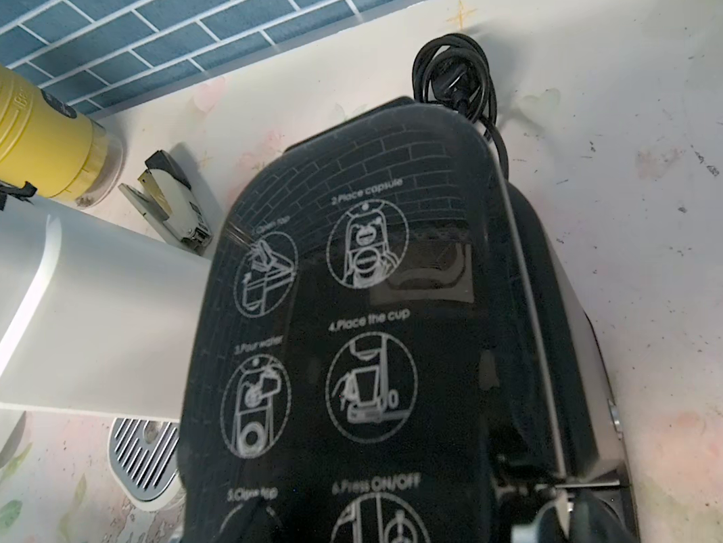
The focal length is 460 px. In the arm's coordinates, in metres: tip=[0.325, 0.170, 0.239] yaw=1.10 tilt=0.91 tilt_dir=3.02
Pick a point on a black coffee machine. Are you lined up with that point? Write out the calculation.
Black coffee machine: at (404, 462)
Where the gripper would land if it went straight down: (411, 514)
Gap right in the image ≈ 0.004 m
Gap up in the image ≈ 0.010 m
Image right, in the arm's axes = (cos(yaw), sin(yaw)) = (cos(1.10), sin(1.10)) = (0.454, 0.891)
Image up, in the arm's axes = (-sin(yaw), cos(yaw)) = (-0.891, 0.454)
Move = gap right · image right + gap up · image up = 0.004 · (0.454, 0.891) + 0.010 · (-0.891, 0.454) = (-0.007, 0.008) m
New position = tip + move = (0.325, 0.170) + (-0.007, 0.008) = (0.318, 0.178) m
Distance to move = √((-0.007)² + 0.008²) = 0.011 m
Lined up (within 0.02 m)? 0.011 < 0.02, so yes
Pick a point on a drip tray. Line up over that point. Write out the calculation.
Drip tray: at (143, 442)
Where the gripper would land if it went straight down: (411, 514)
Gap right in the image ≈ -0.353 m
Gap up in the image ≈ 0.014 m
Image right, in the arm's axes = (cos(yaw), sin(yaw)) = (cos(1.10), sin(1.10)) = (0.454, 0.891)
Image up, in the arm's axes = (-sin(yaw), cos(yaw)) = (-0.891, 0.454)
Move = gap right · image right + gap up · image up = -0.353 · (0.454, 0.891) + 0.014 · (-0.891, 0.454) = (-0.173, -0.308) m
New position = tip + move = (0.325, 0.170) + (-0.173, -0.308) = (0.152, -0.138) m
Distance to move = √((-0.173)² + (-0.308)²) = 0.353 m
Lined up before moving (within 0.02 m)? 0.353 ≥ 0.02, so no
